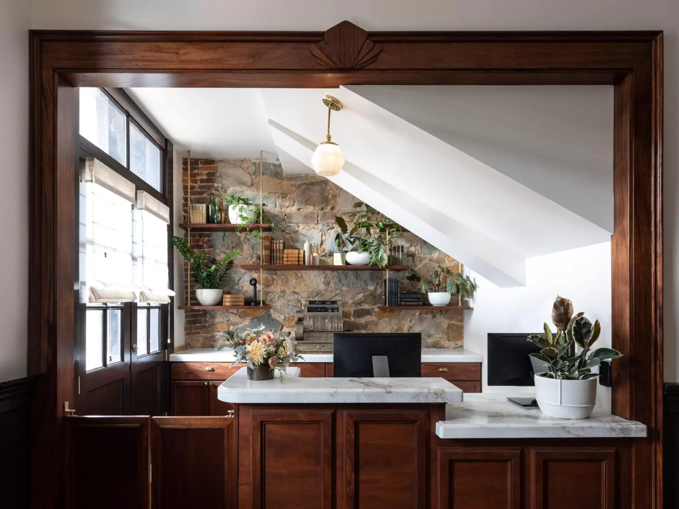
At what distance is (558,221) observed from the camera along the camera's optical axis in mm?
2970

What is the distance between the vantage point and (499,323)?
15.6 feet

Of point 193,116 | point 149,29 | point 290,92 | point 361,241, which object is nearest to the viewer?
point 149,29

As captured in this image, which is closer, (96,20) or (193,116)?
(96,20)

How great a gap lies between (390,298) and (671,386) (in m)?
3.32

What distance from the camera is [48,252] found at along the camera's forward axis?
99.9 inches

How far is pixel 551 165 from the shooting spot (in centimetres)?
272

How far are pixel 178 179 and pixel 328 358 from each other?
92.0 inches

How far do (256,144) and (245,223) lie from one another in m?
0.78

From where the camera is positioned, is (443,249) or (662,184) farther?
(443,249)

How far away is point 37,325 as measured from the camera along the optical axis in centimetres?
251

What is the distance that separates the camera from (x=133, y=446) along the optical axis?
9.00 ft

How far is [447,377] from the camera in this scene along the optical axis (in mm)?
5190

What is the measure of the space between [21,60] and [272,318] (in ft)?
12.2

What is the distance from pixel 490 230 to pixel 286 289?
2475 mm

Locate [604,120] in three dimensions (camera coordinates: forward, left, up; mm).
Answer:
(2742, -1303, 658)

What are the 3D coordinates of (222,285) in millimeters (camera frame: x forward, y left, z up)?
(5785, 1205, -321)

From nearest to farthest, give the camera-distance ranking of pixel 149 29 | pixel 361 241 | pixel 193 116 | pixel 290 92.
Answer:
pixel 149 29
pixel 290 92
pixel 193 116
pixel 361 241

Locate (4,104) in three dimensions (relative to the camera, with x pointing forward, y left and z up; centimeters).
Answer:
(234, 139, 62)

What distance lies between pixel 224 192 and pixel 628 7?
4.17 meters

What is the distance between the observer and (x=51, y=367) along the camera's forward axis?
2.53 metres

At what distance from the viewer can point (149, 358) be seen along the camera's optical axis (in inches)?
182
